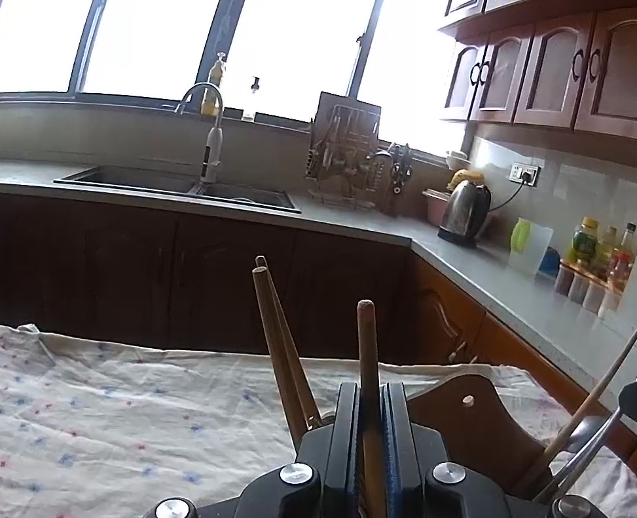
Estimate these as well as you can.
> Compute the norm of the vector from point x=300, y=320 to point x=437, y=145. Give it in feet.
4.4
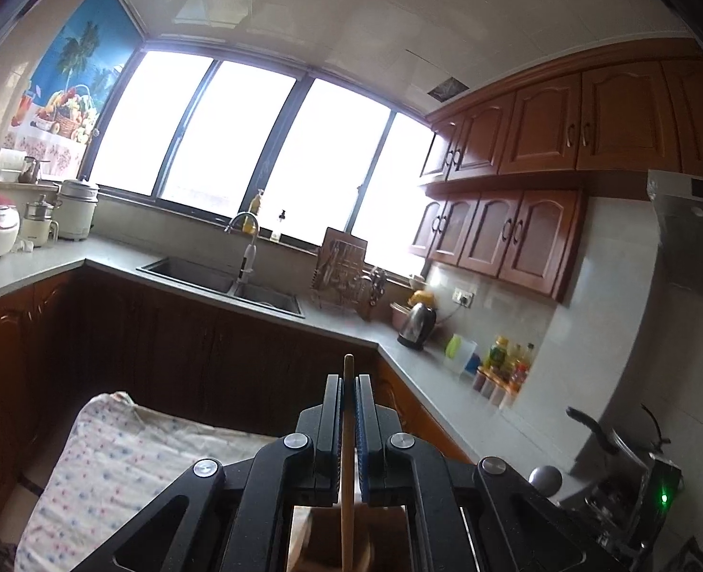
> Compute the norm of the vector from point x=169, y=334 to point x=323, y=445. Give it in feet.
4.0
